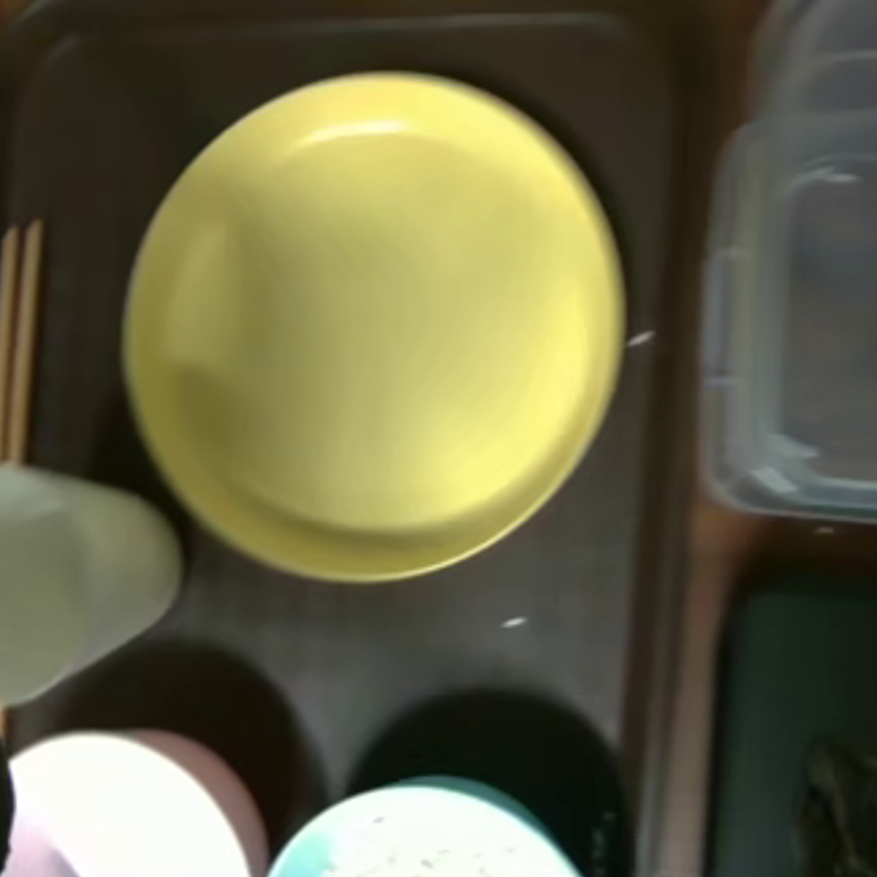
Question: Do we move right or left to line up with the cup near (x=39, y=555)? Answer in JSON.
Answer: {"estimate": "left"}

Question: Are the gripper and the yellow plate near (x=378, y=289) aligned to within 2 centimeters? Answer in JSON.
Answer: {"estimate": true}

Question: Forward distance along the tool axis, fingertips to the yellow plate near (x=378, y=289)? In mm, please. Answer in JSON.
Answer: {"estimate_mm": 268}

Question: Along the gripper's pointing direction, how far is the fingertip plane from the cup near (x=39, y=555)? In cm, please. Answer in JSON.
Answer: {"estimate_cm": 17.4}

